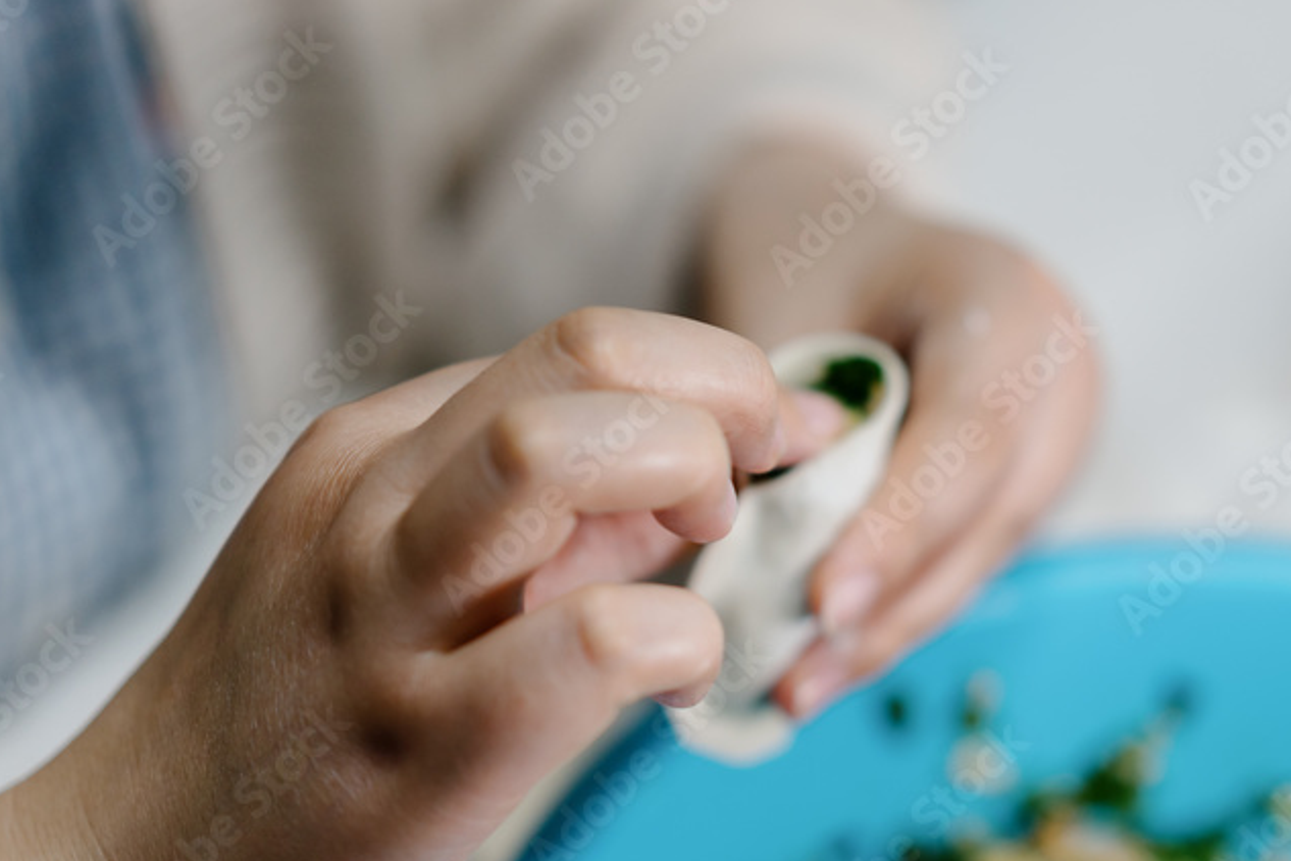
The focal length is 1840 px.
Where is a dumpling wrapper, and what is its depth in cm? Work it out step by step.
Pixel: (784, 558)
Edge pixels: (714, 757), (865, 337)
Size in pixels = sqrt((865 - 714)^2 + (757 - 337)^2) = 446 px
Real size: about 7.5 cm
Distance from the camera = focal length * real size / size in pixels = 1840 * 7.5 / 446 = 30.9 cm
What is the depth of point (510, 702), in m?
0.211
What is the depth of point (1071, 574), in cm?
37.4
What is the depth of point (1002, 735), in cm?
38.7
